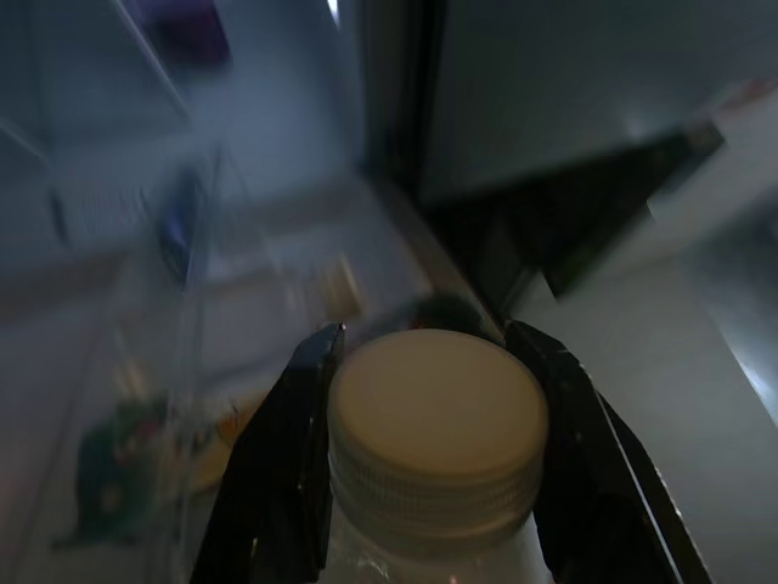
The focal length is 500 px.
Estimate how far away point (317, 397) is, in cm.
7.7
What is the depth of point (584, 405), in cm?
7.3
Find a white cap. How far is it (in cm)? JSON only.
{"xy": [439, 416], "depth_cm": 7.3}
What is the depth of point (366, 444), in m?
0.069
